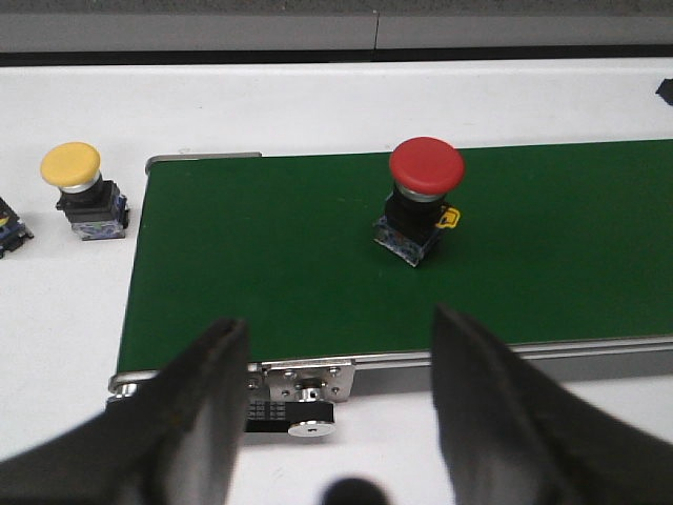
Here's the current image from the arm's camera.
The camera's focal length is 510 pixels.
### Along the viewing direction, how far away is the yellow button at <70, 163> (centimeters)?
Roughly 35.0 centimetres

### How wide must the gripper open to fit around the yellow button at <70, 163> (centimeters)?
Roughly 3.7 centimetres

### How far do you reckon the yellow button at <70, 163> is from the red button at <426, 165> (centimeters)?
Roughly 24.1 centimetres

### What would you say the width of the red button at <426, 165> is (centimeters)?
Roughly 3.8 centimetres

